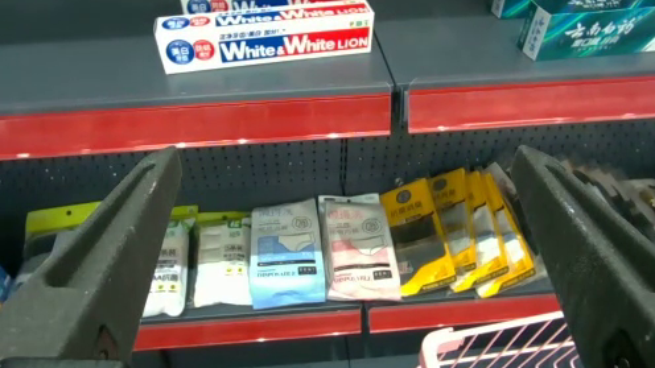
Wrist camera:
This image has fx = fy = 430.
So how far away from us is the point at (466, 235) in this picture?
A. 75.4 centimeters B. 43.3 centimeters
A.
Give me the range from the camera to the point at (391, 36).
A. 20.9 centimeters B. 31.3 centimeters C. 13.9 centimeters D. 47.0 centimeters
D.
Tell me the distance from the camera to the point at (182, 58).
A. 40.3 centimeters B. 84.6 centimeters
A.
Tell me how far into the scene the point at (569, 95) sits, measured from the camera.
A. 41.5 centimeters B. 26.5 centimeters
A.
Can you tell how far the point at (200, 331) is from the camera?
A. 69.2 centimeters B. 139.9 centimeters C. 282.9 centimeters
A.
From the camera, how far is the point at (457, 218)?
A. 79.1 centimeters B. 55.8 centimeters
A.
